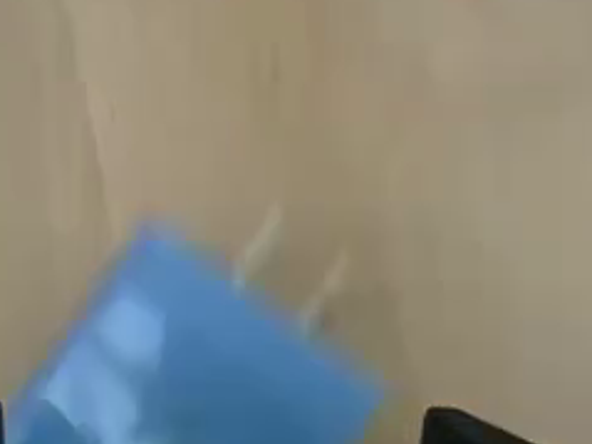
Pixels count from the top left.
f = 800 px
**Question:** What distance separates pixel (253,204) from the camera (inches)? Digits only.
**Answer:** 6

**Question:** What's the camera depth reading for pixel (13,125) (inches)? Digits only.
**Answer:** 6

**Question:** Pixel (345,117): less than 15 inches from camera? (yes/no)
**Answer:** yes

